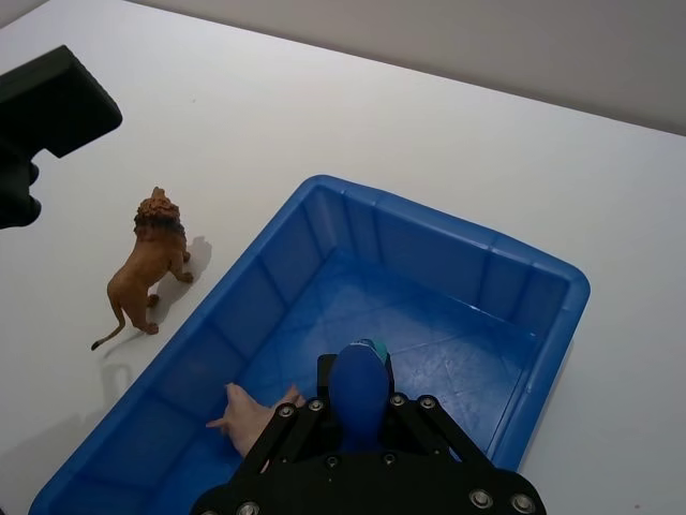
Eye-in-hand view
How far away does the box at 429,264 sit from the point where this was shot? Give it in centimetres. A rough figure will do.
Close to 27 centimetres.

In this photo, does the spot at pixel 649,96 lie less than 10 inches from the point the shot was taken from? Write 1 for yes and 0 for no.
0

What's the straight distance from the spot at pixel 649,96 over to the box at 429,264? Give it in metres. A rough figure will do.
Roughly 0.25 metres.

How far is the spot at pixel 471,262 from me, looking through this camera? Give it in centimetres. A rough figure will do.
Close to 25 centimetres.

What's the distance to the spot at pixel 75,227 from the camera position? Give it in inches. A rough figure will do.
It's about 15 inches away.

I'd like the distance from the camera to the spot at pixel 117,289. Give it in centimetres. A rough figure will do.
Looks like 29 centimetres.

